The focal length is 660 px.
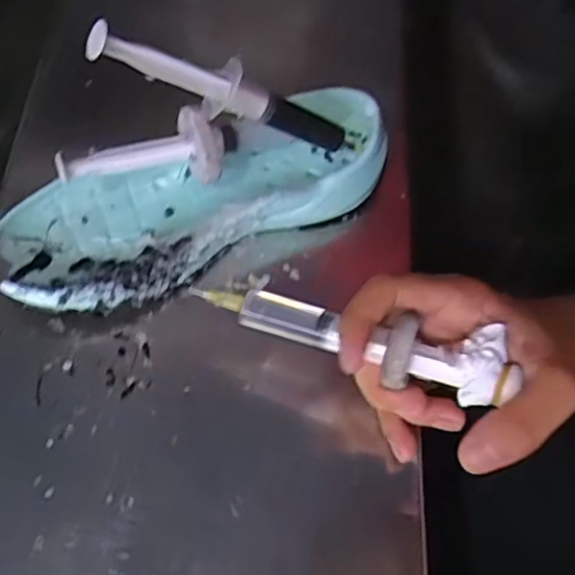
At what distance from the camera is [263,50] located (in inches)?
39.58

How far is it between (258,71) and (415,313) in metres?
0.874

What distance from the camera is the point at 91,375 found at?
34.2cm

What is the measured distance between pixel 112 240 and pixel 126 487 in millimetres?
125

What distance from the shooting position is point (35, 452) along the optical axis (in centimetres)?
32.2

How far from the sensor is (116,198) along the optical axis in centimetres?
36.6

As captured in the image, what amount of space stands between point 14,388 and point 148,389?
67mm

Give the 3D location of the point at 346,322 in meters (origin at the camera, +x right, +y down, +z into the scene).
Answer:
(0.024, 0.014, 0.272)

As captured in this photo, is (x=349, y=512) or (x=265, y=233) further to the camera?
(x=265, y=233)

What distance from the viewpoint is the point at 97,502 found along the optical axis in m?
0.313

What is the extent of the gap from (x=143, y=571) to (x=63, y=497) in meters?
0.050

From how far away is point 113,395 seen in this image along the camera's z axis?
0.338 meters

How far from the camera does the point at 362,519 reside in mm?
319

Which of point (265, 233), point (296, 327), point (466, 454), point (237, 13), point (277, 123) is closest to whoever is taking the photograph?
point (466, 454)

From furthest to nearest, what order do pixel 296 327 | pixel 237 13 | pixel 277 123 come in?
pixel 237 13 → pixel 277 123 → pixel 296 327

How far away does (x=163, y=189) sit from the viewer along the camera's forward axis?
1.225 feet

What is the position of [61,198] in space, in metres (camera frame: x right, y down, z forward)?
(-0.122, -0.048, 0.363)

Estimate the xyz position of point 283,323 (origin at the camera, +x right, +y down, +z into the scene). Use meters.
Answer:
(-0.002, 0.016, 0.298)

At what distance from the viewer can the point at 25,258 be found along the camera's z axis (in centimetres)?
34.5

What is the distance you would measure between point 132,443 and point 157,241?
101mm

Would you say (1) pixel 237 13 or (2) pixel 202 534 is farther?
(1) pixel 237 13

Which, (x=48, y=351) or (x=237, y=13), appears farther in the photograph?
(x=237, y=13)

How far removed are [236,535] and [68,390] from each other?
109 mm
